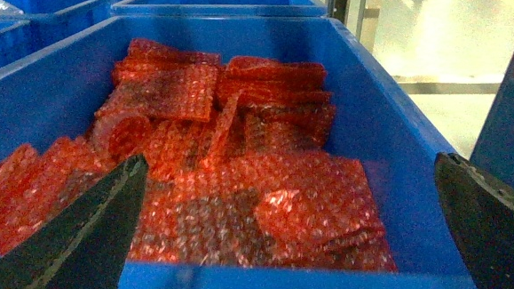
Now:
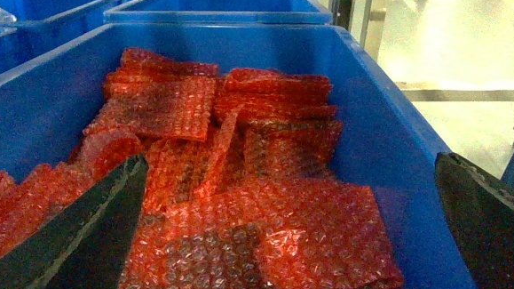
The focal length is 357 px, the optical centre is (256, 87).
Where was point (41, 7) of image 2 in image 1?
[47, 3]
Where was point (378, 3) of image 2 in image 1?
[373, 0]
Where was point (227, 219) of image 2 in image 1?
[230, 183]
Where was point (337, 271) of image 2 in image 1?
[327, 222]
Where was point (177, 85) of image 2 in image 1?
[181, 73]
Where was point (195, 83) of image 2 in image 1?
[198, 70]
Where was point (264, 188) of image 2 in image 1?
[262, 158]
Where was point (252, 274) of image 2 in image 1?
[252, 226]
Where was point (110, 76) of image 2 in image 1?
[118, 64]
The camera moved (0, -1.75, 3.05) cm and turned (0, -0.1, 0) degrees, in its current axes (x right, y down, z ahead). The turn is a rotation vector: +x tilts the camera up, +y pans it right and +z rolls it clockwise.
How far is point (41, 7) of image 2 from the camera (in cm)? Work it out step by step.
Same point in image 1: (47, 3)
Lens distortion: small
Without the rotation = (47, 3) rotated by (0, 0.1, 0) degrees = (48, 3)
Disparity in x = 48 - 41 = 7 px, too small to triangulate
Estimated depth ≈ 97.9 cm
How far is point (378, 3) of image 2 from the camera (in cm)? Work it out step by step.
Same point in image 1: (373, 0)
Lens distortion: small
Without the rotation = (373, 0) rotated by (0, 0.1, 0) degrees = (374, 0)
Disparity in x = 374 - 378 = -4 px, too small to triangulate
Estimated depth ≈ 77.6 cm
